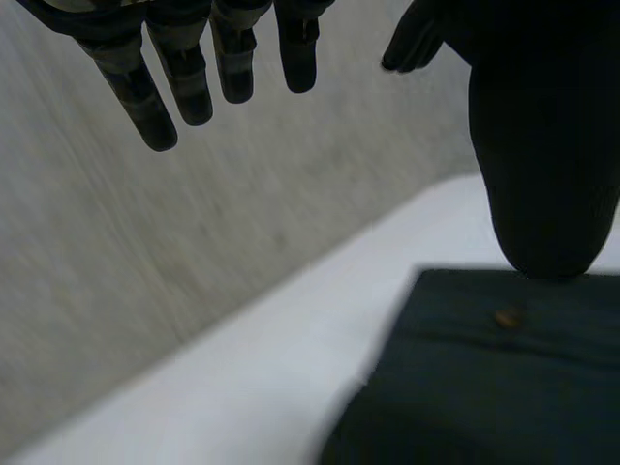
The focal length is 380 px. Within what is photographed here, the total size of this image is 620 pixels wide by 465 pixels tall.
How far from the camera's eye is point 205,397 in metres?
0.409

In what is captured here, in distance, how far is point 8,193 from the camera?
18.52 inches

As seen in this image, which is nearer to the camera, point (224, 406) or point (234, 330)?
point (224, 406)

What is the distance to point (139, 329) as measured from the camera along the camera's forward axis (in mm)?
546

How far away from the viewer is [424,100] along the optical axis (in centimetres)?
87.4

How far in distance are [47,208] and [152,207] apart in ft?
0.423

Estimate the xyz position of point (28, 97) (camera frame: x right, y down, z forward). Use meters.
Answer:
(-0.363, -0.178, 0.484)

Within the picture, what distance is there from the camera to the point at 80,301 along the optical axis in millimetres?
509

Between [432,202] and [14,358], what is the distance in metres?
0.706

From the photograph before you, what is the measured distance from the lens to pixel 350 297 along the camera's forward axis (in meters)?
0.493

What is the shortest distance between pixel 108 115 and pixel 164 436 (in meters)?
0.425

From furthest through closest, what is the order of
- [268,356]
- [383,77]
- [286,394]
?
[383,77], [268,356], [286,394]

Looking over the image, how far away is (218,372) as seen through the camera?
453mm

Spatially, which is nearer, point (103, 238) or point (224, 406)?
point (224, 406)

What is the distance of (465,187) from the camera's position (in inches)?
29.44

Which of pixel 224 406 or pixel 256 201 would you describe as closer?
pixel 224 406

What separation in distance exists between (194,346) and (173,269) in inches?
4.70

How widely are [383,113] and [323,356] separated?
583 mm

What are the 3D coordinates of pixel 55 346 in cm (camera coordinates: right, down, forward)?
(-33.4, 14.5, 49.3)

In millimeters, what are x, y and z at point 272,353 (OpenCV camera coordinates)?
(-44, 136, 441)

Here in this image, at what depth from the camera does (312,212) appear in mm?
707

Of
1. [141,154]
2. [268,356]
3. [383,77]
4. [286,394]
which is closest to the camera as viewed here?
[286,394]

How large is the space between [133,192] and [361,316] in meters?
0.368
